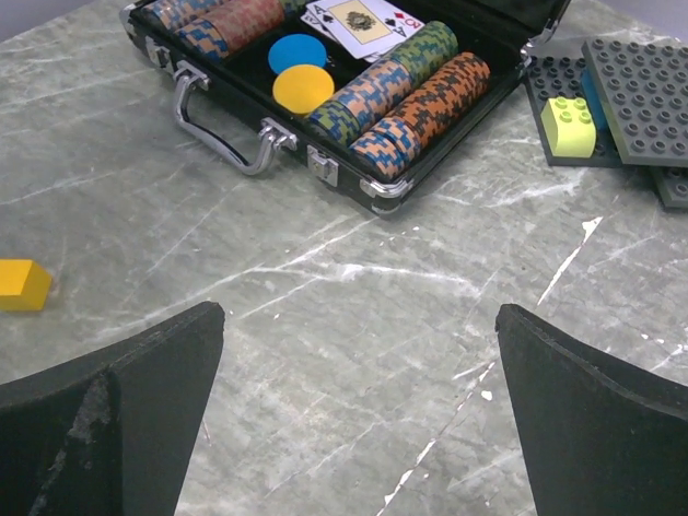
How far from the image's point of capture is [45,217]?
35.3cm

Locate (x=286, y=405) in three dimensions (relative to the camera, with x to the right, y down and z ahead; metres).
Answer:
(-0.034, 0.088, 0.287)

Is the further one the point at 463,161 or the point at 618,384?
the point at 463,161

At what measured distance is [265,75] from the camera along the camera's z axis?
416mm

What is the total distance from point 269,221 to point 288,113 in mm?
81

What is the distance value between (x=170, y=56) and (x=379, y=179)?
0.212 meters

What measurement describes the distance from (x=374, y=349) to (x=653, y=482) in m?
0.244

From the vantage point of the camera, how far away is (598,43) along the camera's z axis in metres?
0.382

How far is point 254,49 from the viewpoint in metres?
0.419

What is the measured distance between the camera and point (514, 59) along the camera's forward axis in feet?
1.301

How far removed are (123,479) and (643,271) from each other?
357mm

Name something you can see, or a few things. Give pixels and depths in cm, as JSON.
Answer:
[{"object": "lime brick", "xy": [568, 126], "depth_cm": 36.5}, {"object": "small yellow cube", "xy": [13, 284], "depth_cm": 29.9}]

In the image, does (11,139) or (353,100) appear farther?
(11,139)

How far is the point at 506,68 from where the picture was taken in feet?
1.305

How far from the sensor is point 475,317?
1.035 feet

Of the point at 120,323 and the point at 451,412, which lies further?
the point at 120,323

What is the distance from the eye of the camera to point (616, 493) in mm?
73

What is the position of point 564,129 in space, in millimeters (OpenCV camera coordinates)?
(176, -102, 364)
